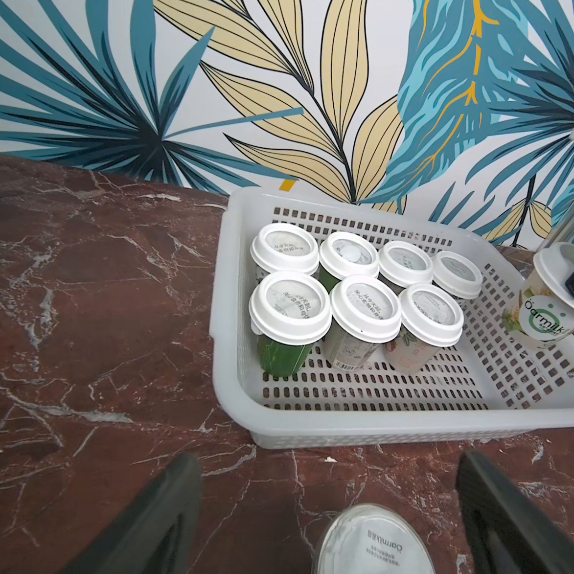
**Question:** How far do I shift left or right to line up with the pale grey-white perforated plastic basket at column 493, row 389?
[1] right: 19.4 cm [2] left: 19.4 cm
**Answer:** [1] right: 19.4 cm

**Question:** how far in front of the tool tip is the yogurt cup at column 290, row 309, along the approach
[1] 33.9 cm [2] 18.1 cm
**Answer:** [2] 18.1 cm

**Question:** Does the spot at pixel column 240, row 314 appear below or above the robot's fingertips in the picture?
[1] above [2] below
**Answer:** [1] above

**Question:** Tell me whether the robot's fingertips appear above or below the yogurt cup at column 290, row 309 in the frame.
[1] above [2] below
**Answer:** [2] below

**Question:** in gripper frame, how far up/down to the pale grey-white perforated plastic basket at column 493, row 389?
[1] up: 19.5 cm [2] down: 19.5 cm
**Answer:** [2] down: 19.5 cm

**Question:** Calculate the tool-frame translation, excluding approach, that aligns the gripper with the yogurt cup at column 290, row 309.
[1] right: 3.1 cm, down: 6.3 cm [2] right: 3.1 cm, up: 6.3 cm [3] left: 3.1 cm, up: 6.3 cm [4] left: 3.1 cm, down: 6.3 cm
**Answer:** [4] left: 3.1 cm, down: 6.3 cm

